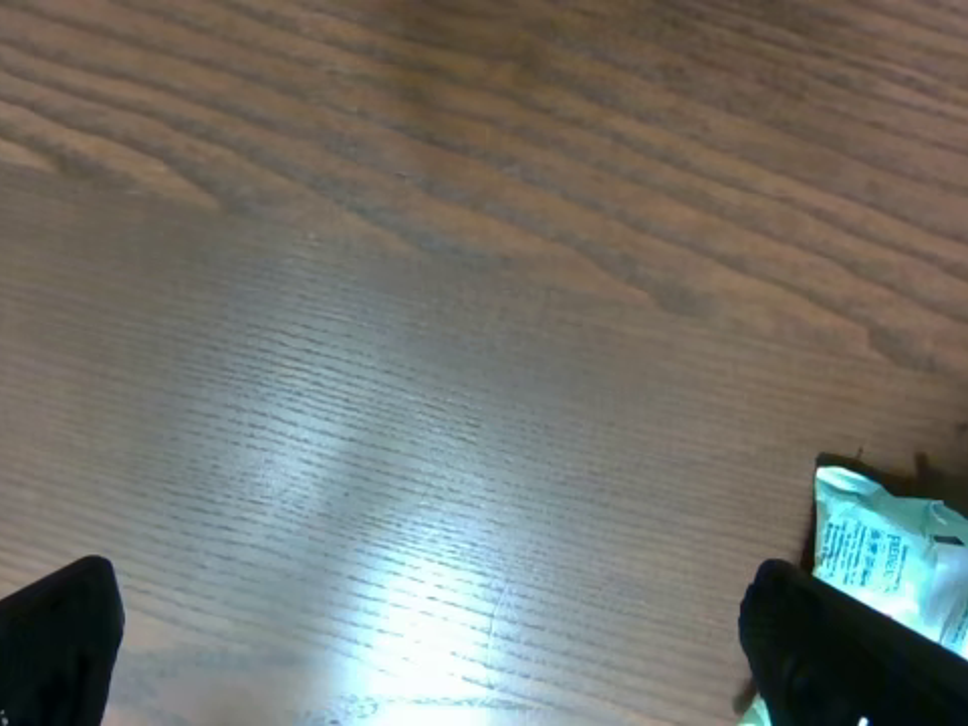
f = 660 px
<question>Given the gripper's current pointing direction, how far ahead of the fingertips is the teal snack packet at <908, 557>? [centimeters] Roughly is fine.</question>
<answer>10 cm.</answer>
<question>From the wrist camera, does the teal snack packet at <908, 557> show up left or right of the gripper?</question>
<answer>Right.</answer>
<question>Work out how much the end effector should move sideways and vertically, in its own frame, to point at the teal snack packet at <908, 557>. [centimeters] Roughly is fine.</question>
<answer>Right: 17 cm, down: 9 cm.</answer>
